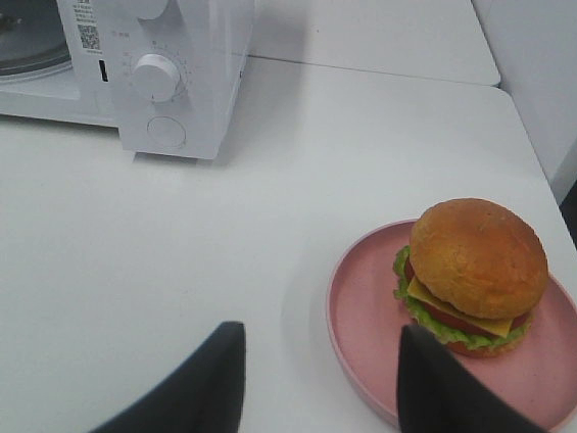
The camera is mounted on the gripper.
The horizontal offset in the image from the tool tip to the pink dish at pixel (x=368, y=327) is four centimetres to the right.
From the end effector fingertips to the burger at pixel (x=475, y=270) it is twenty-five centimetres.
